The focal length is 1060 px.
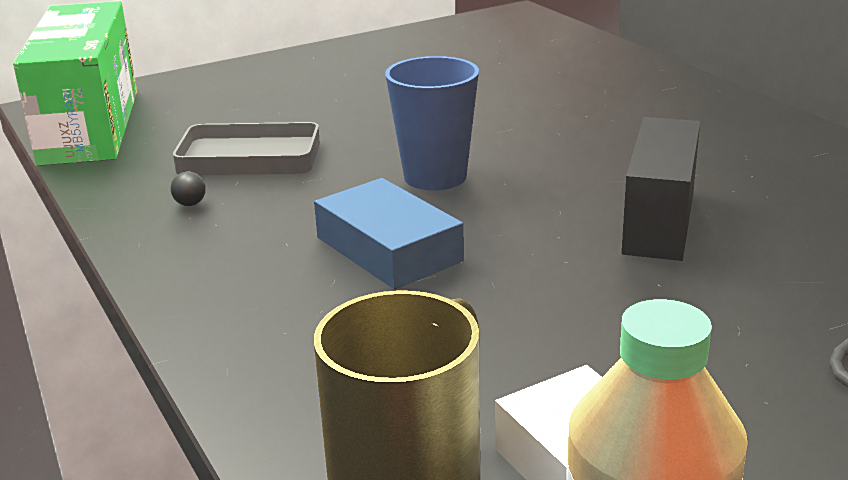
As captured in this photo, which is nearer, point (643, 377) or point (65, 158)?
point (643, 377)

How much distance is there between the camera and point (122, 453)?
1468 mm

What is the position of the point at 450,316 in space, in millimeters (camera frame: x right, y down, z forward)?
(12, 35, 490)

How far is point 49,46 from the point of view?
2.855 ft

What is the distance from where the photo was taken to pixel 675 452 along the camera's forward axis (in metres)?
0.358

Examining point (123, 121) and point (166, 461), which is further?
point (166, 461)

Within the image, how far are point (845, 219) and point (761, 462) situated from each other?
28.6 cm

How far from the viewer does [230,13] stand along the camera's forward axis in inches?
50.73

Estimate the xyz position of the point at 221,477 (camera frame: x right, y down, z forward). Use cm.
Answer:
(-10.1, 11.9, 53.1)

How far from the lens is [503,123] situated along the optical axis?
0.926m

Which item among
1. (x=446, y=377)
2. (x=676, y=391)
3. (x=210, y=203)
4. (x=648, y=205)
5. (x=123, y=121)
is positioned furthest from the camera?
(x=123, y=121)

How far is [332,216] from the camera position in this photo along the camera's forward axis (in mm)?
722

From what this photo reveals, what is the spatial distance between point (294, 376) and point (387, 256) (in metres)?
0.111

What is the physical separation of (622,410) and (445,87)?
1.428ft

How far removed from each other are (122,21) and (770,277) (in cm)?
62.5

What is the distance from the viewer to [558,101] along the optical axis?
0.968 m

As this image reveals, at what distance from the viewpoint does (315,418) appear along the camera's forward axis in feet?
1.869
